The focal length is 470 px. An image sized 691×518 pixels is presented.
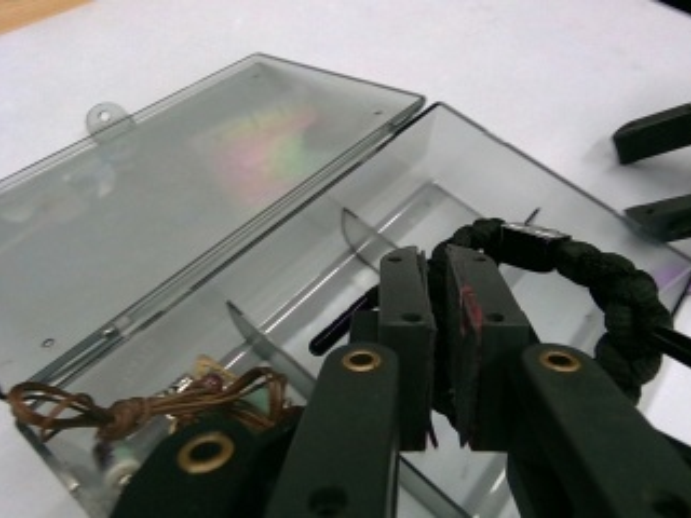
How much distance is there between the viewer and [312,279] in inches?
7.81

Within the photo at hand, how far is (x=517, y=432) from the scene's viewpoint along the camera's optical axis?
70 millimetres

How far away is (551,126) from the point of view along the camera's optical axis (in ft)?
0.87

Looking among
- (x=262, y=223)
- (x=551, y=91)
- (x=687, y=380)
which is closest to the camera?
(x=262, y=223)

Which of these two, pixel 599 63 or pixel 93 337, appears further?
pixel 599 63

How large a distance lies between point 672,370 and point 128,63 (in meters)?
0.31

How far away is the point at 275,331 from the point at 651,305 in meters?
0.13

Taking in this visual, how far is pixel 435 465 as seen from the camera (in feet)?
0.53

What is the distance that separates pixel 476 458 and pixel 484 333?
0.11m

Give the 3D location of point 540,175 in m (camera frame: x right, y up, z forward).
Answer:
(0.079, 0.034, 0.183)

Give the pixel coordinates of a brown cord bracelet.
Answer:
(132, 411)

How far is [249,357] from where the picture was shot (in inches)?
7.02

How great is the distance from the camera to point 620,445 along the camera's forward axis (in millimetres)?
49

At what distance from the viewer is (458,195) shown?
0.23 metres

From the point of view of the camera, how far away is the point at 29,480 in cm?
15.6

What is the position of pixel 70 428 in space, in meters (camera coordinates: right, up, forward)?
(-0.069, -0.043, 0.124)

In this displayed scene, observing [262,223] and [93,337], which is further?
[262,223]

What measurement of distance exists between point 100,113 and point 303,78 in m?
0.11

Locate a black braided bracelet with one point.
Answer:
(603, 298)
